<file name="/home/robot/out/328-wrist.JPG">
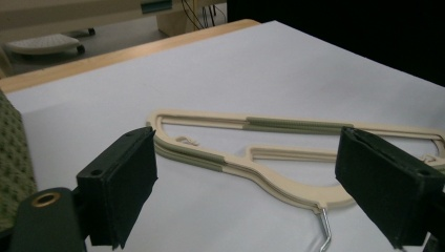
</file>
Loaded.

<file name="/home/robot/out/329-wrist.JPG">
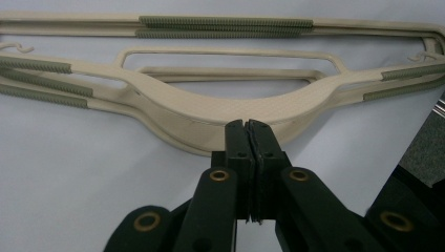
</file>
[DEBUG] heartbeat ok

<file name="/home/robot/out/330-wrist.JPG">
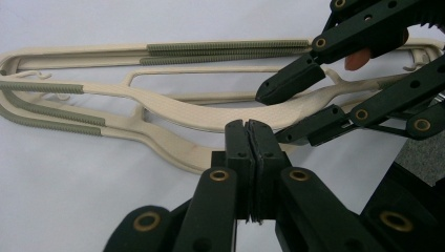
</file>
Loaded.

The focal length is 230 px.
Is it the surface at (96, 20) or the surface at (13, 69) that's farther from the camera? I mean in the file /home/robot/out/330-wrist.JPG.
The surface at (96, 20) is the more distant one.
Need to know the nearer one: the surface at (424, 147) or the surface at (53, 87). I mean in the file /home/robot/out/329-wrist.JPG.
the surface at (53, 87)
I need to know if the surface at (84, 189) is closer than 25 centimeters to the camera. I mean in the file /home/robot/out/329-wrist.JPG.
yes
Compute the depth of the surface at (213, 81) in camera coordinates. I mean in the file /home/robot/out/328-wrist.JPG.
It's about 40.5 centimeters away.
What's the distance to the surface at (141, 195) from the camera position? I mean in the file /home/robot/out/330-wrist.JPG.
Around 16.7 centimeters.
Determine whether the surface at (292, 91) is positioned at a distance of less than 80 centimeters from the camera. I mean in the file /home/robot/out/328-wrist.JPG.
yes
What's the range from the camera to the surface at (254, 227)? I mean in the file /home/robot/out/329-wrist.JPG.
That's 13.7 centimeters.
